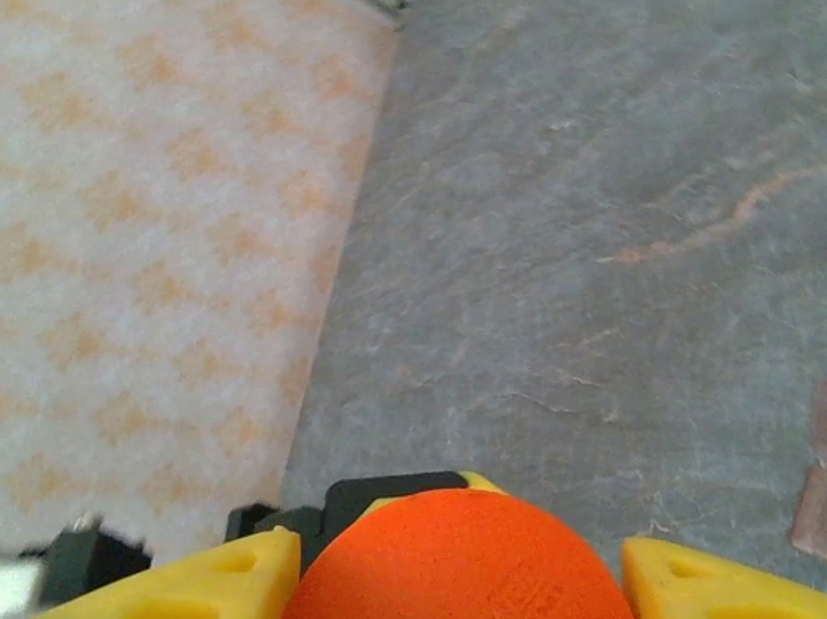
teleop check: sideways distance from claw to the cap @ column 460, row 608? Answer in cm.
0.1 cm left.
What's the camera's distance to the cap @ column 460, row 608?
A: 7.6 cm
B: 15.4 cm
A: 7.6 cm
